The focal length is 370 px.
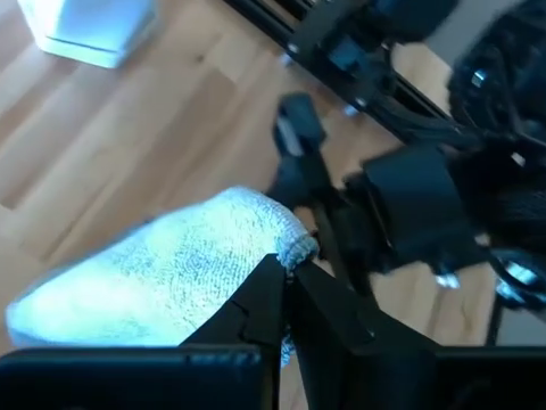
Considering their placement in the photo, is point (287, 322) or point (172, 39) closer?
point (287, 322)

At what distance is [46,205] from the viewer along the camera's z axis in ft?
1.03

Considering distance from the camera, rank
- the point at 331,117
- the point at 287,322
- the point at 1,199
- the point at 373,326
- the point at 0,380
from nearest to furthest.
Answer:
the point at 0,380 < the point at 373,326 < the point at 287,322 < the point at 1,199 < the point at 331,117

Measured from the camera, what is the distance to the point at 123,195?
34.4 cm

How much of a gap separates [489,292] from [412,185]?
387mm

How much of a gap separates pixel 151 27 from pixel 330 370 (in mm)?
416

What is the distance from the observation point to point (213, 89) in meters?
0.41

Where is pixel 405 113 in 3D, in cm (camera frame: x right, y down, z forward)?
(17.3, -12.0, 48.9)

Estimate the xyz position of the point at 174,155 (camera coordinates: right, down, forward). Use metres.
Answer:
(-0.101, -0.051, 0.374)

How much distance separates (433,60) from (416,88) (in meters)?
0.07

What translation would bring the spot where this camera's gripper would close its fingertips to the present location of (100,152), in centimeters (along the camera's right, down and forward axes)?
(-17.0, -7.1, 23.4)

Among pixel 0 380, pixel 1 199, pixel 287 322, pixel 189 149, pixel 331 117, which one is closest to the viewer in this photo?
pixel 0 380

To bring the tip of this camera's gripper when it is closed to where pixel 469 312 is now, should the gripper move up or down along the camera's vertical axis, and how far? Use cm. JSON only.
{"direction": "down", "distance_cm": 12.2}

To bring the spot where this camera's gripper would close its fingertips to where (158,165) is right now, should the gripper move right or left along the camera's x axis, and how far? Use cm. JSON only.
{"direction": "left", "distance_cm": 12.0}

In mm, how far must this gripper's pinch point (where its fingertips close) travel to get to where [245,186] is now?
295

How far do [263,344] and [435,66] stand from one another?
608 mm

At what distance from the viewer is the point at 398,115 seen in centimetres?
48.4

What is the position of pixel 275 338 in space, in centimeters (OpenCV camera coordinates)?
(0.0, 2.2, 6.1)

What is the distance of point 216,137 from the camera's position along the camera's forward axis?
1.304 ft

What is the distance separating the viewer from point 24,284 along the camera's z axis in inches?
11.64

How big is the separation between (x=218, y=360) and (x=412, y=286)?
0.47 meters

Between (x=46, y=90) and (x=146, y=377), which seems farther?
(x=46, y=90)

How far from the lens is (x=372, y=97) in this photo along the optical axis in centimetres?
47.1

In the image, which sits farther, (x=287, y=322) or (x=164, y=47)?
(x=164, y=47)

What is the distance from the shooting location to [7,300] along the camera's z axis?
288mm

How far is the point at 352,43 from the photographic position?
1.388 feet
